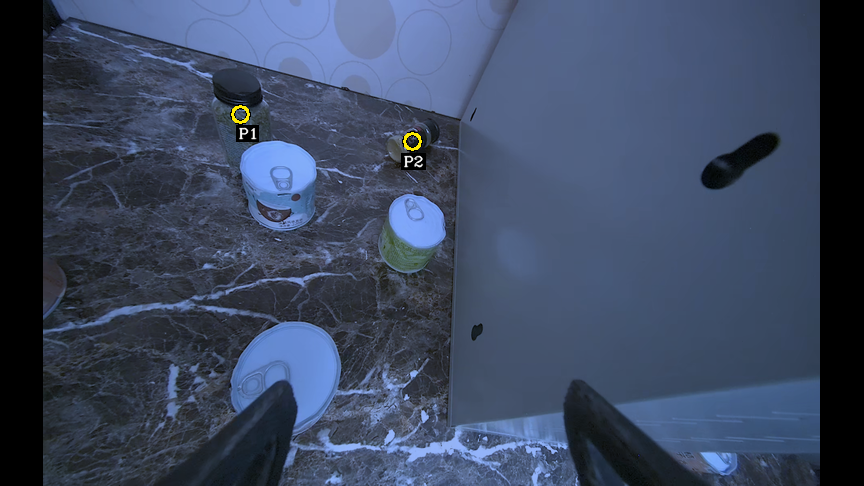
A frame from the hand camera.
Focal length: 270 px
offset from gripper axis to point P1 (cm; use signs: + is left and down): (19.3, -7.3)
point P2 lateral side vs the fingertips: left
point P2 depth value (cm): 45.2
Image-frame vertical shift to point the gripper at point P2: up
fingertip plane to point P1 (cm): 25.4
